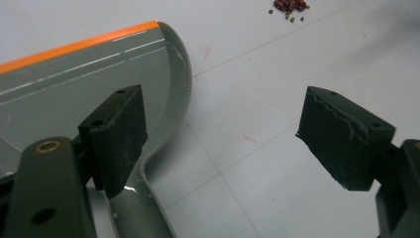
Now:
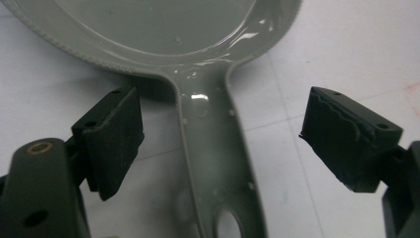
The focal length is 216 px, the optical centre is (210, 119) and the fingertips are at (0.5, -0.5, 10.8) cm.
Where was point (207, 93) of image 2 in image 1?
[133, 185]
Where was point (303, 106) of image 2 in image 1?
[230, 159]
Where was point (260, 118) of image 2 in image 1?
[195, 182]
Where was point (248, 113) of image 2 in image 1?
[184, 181]
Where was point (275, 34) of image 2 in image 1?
[176, 114]
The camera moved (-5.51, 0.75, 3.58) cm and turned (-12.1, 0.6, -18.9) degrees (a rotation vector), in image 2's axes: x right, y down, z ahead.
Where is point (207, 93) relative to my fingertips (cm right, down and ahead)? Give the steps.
Match in image 1: (133, 185)
Lens distortion: small
With the camera's turn undone = (133, 185) rotated by (12.1, -0.6, 18.9) degrees = (123, 111)
Disparity in x = 123 - 207 = -84 px
Pixels from centre = 123 - 210 = -87 px
Depth = (focal length × move right - pixels from centre × move ahead) / disparity = (216 × (-5.51) - (-87) × 3.58) / (-84) = (-1190.16 - (-311.46)) / (-84) = -878.7 / (-84) = 10.5 cm
Right of the camera = (x - centre x) × depth / focal length = (207 - 210) × 10.5 / 216 = -0.1 cm
Down from the camera = (y - centre y) × depth / focal length = (93 - 119) × 10.5 / 216 = -1.3 cm
From the fingertips = (right, down, depth) - fingertips = (-0.1, -1.3, 10.5) - (0.5, -0.5, 10.8) = (-0.6, -0.8, -0.3) cm
Between the fingers? yes
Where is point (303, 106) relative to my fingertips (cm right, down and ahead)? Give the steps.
Match in image 1: (230, 159)
Lens distortion: small
With the camera's turn undone = (230, 159) rotated by (12.1, -0.6, 18.9) degrees = (221, 118)
Disparity in x = 221 - 303 = -82 px
Pixels from centre = 221 - 210 = 11 px
Depth = (focal length × move right - pixels from centre × move ahead) / disparity = (216 × (-5.51) - 11 × 3.58) / (-82) = (-1190.16 - 39.38) / (-82) = -1229.54 / (-82) = 15.0 cm
Right of the camera = (x - centre x) × depth / focal length = (303 - 210) × 15.0 / 216 = 6.5 cm
Down from the camera = (y - centre y) × depth / focal length = (106 - 119) × 15.0 / 216 = -0.9 cm
From the fingertips = (right, down, depth) - fingertips = (6.5, -0.9, 15.0) - (0.5, -0.5, 10.8) = (6.0, -0.4, 4.2) cm
Between the fingers? no
